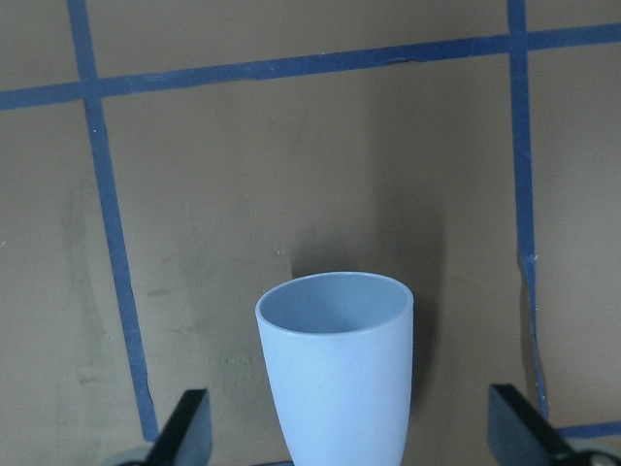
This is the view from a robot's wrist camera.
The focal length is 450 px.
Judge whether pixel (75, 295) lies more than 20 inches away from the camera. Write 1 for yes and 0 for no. 0
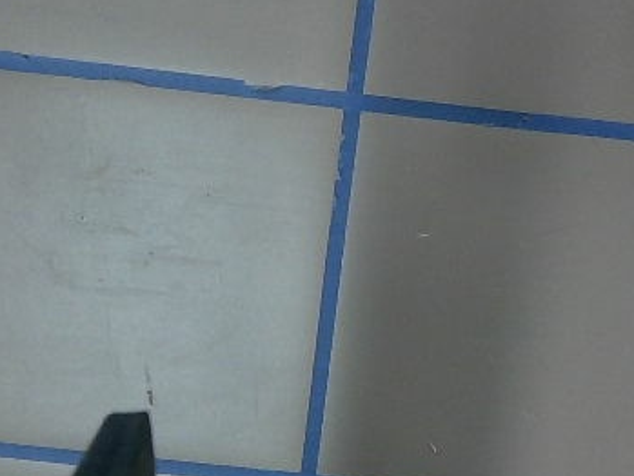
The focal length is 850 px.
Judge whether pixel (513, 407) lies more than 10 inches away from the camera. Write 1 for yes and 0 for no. 1
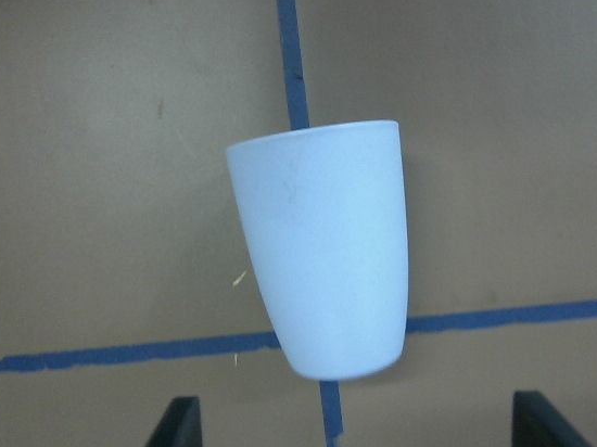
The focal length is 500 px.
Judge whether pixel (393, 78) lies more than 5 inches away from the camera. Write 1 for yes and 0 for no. 1
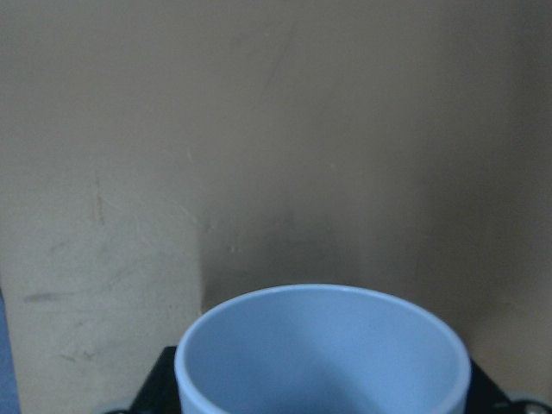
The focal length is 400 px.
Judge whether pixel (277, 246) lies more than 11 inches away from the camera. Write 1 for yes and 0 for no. 0
